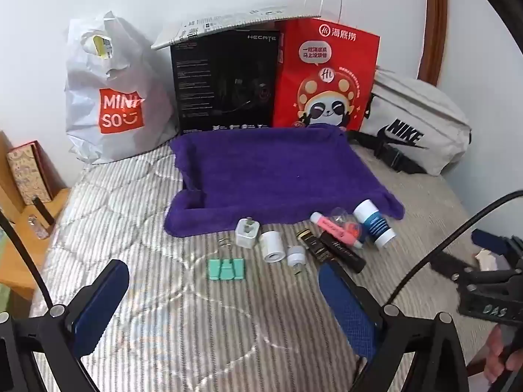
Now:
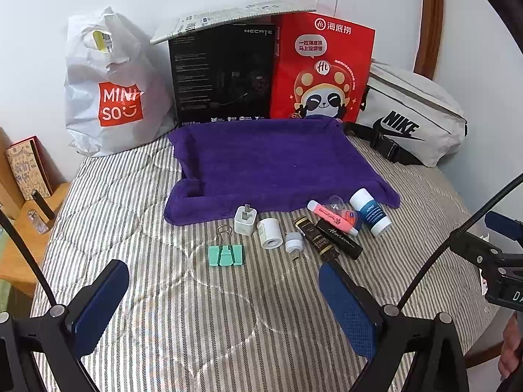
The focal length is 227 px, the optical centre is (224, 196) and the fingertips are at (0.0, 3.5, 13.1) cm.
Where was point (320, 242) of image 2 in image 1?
[323, 256]
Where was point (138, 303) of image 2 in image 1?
[136, 316]
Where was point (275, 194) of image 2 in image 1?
[278, 206]
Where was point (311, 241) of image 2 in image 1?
[314, 255]
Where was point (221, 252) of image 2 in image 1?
[221, 265]
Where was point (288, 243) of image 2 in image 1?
[290, 257]
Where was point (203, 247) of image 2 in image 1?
[204, 260]
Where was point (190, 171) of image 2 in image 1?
[191, 180]
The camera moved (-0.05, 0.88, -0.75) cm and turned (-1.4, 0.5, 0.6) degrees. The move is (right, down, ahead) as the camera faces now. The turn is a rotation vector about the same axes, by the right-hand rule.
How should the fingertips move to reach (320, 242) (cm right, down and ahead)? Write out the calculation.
In image 1: (323, 256)
Lens distortion: too large to triangulate
Depth by eye ≈ 28.3 cm
Right of the camera ≈ 13.0 cm
Down from the camera ≈ 6.2 cm
Offset = (right, down, depth) - fingertips = (13.0, 6.2, 28.3) - (0.0, 3.5, 13.1) = (13.0, 2.7, 15.2) cm
Would closing now pinch that exact spot? no
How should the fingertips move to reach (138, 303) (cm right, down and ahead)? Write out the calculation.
In image 1: (136, 316)
Lens distortion: too large to triangulate
Depth by eye ≈ 24.1 cm
Right of the camera ≈ -10.5 cm
Down from the camera ≈ 13.0 cm
Offset = (right, down, depth) - fingertips = (-10.5, 13.0, 24.1) - (0.0, 3.5, 13.1) = (-10.5, 9.5, 11.0) cm
Would closing now pinch that exact spot? no
